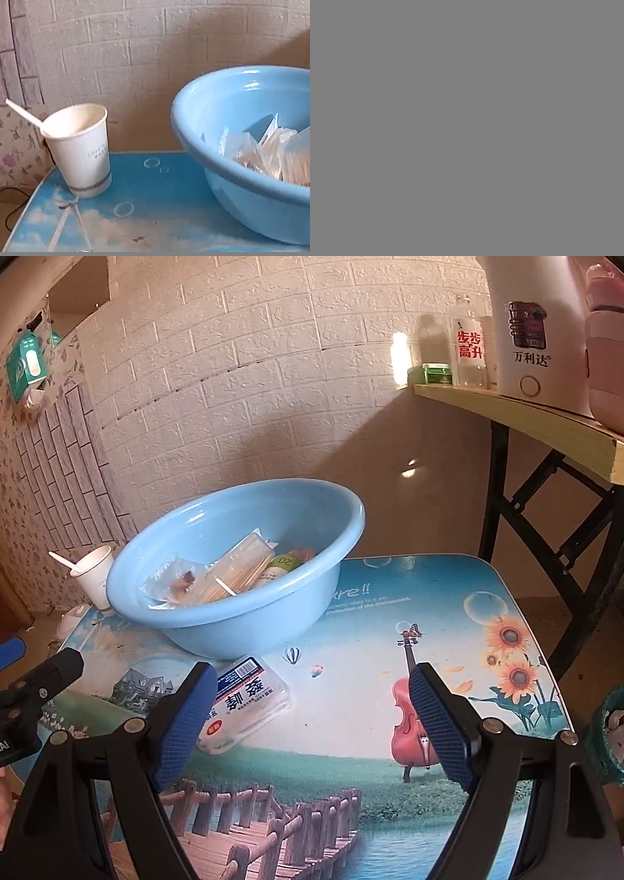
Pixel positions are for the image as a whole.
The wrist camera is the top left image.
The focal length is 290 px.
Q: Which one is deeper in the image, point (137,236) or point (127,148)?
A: point (127,148)
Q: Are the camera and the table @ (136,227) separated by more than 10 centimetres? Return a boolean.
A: true
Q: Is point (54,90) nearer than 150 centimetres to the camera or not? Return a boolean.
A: true
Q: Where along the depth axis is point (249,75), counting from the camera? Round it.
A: approximately 34 centimetres
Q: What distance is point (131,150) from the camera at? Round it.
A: approximately 89 centimetres
